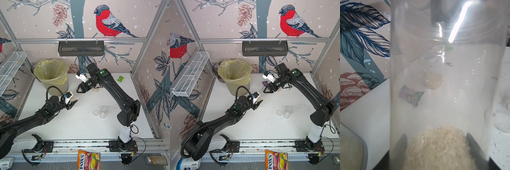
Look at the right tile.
Of the moldy rice seen at (438,147) and the spot at (383,48), which has the smaller depth? Format: JSON
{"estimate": "moldy rice seen at (438,147)"}
How much distance separates the camera from the spot at (387,48) (centimetres)? Format: JSON
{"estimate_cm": 52.2}
I'm trying to figure out if the spot at (507,71) or the spot at (351,73) is closer to the camera. Which? Format: JSON
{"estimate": "spot at (507,71)"}
